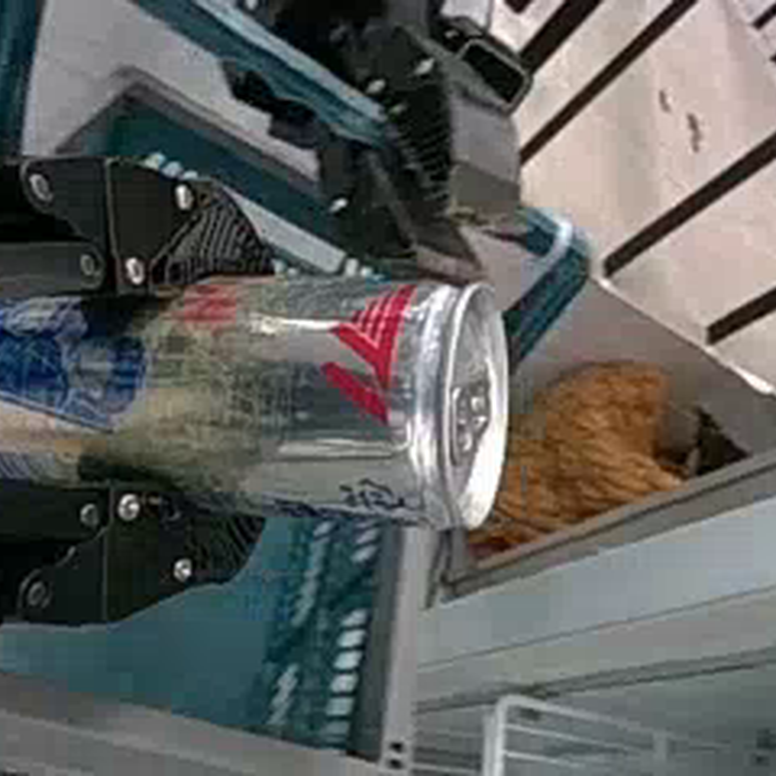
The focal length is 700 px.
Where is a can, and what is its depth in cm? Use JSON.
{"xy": [302, 396], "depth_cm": 13.2}
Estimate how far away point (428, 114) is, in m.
0.179
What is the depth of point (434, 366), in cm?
12.9
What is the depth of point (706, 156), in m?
1.848
